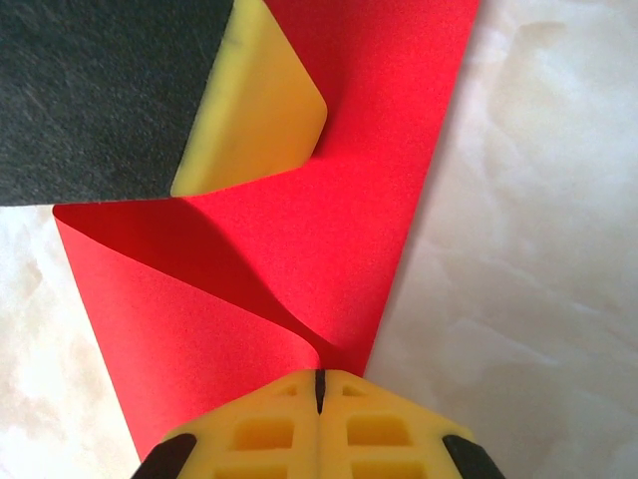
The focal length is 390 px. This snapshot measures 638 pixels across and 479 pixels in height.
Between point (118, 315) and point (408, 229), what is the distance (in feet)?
0.310

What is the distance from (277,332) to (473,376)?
4.8cm

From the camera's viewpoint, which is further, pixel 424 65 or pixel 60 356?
pixel 60 356

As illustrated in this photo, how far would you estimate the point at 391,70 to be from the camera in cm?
9.1

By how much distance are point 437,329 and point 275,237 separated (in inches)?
1.79

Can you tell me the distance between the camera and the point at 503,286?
0.083 metres

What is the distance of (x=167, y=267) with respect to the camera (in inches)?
4.56

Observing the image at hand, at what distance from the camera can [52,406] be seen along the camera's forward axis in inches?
5.40

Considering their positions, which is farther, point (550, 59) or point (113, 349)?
point (113, 349)

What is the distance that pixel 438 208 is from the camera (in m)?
0.088

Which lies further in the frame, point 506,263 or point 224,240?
point 224,240

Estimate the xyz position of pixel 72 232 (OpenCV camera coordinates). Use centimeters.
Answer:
(-8.4, -0.4, 13.2)

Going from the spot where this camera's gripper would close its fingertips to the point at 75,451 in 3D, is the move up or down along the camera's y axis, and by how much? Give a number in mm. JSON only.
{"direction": "down", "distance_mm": 36}

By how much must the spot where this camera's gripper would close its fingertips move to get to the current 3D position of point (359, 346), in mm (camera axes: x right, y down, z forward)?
(9, -11, 0)

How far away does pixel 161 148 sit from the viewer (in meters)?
0.062

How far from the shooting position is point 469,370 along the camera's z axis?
85 millimetres

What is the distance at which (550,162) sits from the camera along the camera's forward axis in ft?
0.260

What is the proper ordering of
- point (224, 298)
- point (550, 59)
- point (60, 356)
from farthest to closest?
1. point (60, 356)
2. point (224, 298)
3. point (550, 59)

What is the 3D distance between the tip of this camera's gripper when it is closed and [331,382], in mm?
12

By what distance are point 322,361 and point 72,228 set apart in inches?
3.85

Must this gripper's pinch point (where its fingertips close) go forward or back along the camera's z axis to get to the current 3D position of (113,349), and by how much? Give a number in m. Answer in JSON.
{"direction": "forward", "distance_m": 0.032}

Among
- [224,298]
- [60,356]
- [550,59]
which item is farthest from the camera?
[60,356]

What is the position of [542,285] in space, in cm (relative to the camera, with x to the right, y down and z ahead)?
(4.6, 0.9, 8.0)

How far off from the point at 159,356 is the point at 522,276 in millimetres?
101

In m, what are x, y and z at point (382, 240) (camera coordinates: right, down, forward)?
(0.015, -0.001, 0.092)

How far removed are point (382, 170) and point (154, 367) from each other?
89 millimetres

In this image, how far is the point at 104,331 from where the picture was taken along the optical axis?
0.415 ft
